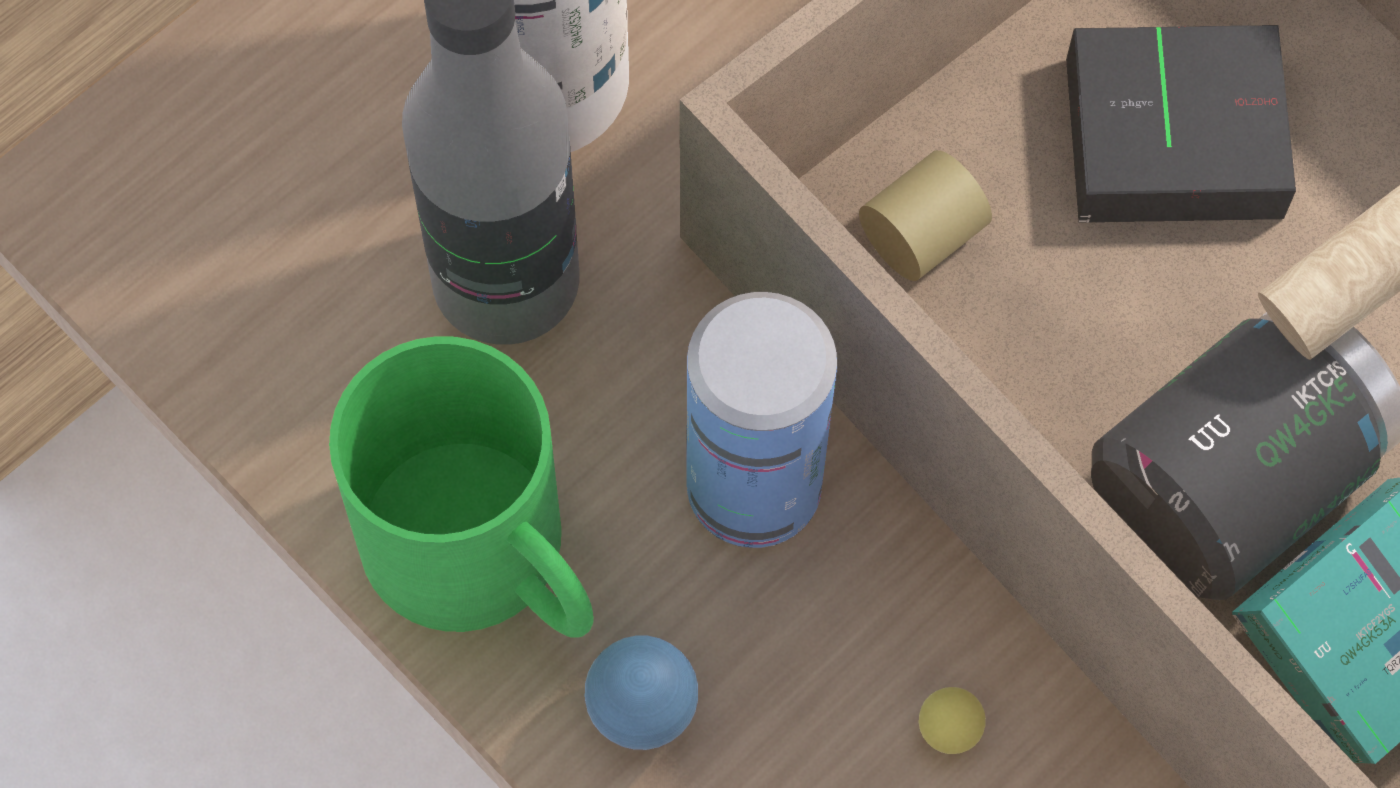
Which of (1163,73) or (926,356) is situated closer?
(926,356)

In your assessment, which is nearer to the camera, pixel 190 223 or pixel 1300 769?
pixel 1300 769

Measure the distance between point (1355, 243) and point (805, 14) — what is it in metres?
0.220

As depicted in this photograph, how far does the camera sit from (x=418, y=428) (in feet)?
3.792

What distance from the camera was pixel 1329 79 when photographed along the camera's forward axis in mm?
1244

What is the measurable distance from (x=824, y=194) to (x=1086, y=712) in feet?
0.783

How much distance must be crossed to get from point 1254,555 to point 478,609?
0.955 feet

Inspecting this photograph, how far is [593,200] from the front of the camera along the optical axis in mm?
1225

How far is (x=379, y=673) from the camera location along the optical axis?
1.983 meters

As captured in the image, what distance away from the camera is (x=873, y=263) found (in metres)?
1.083

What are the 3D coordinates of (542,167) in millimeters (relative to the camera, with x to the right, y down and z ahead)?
(-57, -81, 1075)

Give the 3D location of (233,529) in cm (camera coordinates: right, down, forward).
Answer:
(-31.5, 9.2, 202.0)

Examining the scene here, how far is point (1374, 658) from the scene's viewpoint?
3.650 feet

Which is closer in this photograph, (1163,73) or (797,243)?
(797,243)

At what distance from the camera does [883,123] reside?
4.053 ft

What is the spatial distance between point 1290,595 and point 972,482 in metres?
0.124

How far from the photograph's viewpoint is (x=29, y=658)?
1985 millimetres
